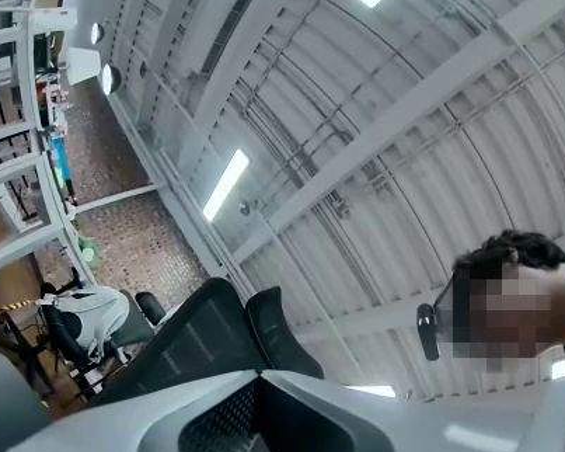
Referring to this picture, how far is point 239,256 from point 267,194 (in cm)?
95.8

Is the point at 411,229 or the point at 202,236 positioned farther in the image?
the point at 202,236

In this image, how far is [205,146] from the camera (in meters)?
3.012

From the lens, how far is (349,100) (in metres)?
1.832

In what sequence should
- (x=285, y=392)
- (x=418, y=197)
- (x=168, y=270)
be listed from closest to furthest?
(x=285, y=392) → (x=418, y=197) → (x=168, y=270)

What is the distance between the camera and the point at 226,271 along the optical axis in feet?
10.502

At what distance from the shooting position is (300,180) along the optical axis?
2.387 m

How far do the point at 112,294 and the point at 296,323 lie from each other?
9.031ft

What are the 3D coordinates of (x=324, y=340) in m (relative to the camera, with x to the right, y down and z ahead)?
(0.601, 1.506, 2.570)

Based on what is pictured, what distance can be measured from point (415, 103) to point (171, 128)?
3.575m

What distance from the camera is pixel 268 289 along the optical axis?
503mm

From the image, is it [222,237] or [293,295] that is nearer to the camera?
[293,295]

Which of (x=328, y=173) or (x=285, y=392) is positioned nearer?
(x=285, y=392)

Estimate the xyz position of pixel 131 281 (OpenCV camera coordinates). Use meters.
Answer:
(-2.033, 0.696, 2.338)

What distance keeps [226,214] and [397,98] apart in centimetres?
262.1

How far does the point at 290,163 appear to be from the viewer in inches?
94.04

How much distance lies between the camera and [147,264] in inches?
102.19

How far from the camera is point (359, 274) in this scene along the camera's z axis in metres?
2.293

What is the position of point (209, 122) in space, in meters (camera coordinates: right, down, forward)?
(-0.983, -1.489, 2.801)

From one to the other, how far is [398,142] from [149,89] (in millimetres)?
4083

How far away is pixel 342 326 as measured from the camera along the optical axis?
2.417m

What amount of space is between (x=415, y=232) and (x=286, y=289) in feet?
6.179

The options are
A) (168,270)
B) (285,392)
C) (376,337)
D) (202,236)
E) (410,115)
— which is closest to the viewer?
(285,392)
